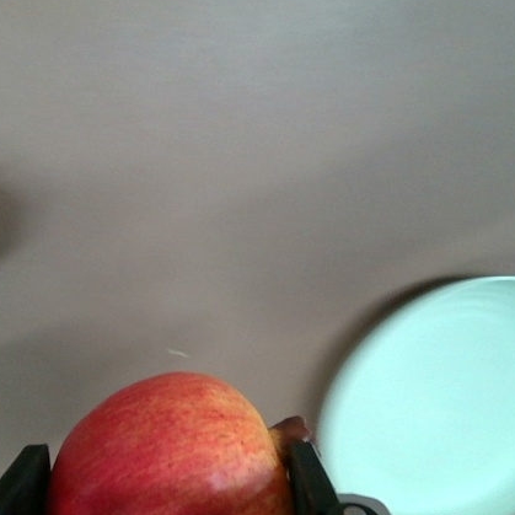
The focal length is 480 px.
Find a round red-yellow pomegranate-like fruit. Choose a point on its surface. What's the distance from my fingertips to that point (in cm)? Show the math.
Where the fingertips would meet: at (169, 456), depth ~ 16.4 cm
Round red-yellow pomegranate-like fruit: at (170, 478), depth ~ 12.5 cm
Ahead = object depth - fingertip depth = 12.5 - 16.4 = -3.9 cm
Right of the fingertips ~ 0.3 cm
Down from the fingertips ~ -0.8 cm
Straight-line distance = sqrt(ahead**2 + right**2 + down**2) = sqrt((-3.9)**2 + 0.3**2 + (-0.8)**2) = 4.0 cm
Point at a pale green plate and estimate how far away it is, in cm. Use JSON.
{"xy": [461, 400], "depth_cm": 36.1}
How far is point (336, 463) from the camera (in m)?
0.351
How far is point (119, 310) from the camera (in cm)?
30.5
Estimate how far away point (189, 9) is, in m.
0.256
